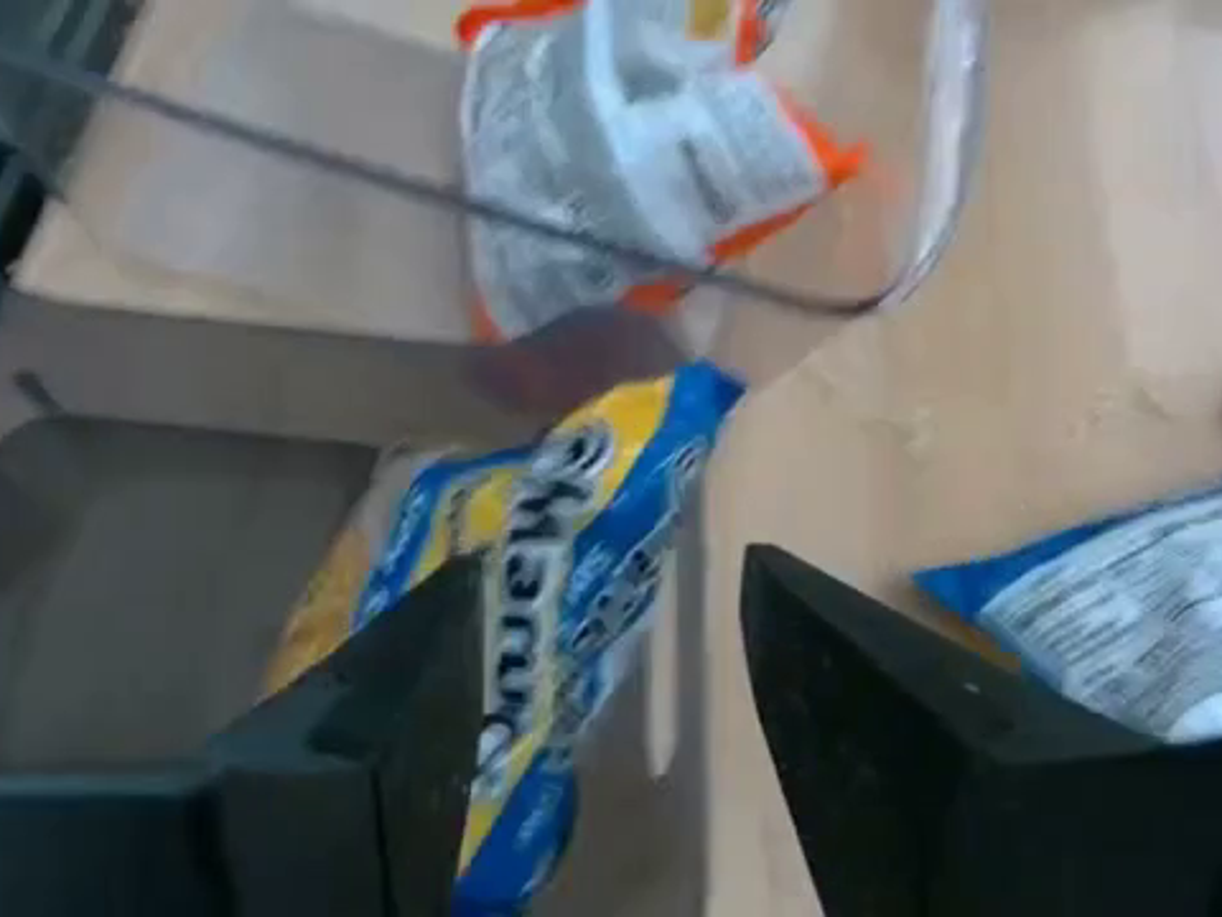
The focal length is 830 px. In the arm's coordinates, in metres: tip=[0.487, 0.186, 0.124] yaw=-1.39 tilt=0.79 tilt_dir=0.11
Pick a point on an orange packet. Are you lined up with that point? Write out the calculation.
Orange packet: pixel (637, 115)
Going straight down, the gripper lands at: (575, 644)
Offset right in the picture ≈ 0.022 m
Offset up in the picture ≈ 0.141 m
Picture right, in the arm's axes = (cos(yaw), sin(yaw)) = (cos(-1.39), sin(-1.39)) = (0.180, -0.984)
Picture up, in the arm's axes = (-sin(yaw), cos(yaw)) = (0.984, 0.180)
Move = offset right × picture right + offset up × picture up = 0.022 × (0.180, -0.984) + 0.141 × (0.984, 0.180) = (0.143, 0.004) m
New position = tip + move = (0.487, 0.186) + (0.143, 0.004) = (0.630, 0.190) m
Distance to move = √(0.143² + 0.004²) = 0.143 m
Lined up (within 0.02 m)? 0.143 ≥ 0.02, so no
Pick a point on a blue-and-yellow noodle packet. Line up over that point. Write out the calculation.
Blue-and-yellow noodle packet: pixel (546, 625)
Going straight down, the gripper lands at: (575, 644)
Offset right in the picture ≈ -0.005 m
Offset up in the picture ≈ 0.003 m
Picture right, in the arm's axes = (cos(yaw), sin(yaw)) = (cos(-1.39), sin(-1.39)) = (0.180, -0.984)
Picture up, in the arm's axes = (-sin(yaw), cos(yaw)) = (0.984, 0.180)
Move = offset right × picture right + offset up × picture up = -0.005 × (0.180, -0.984) + 0.003 × (0.984, 0.180) = (0.002, 0.005) m
New position = tip + move = (0.487, 0.186) + (0.002, 0.005) = (0.489, 0.191) m
Distance to move = √(0.002² + 0.005²) = 0.005 m
Lined up before the move (within 0.02 m)? 0.005 < 0.02, so yes
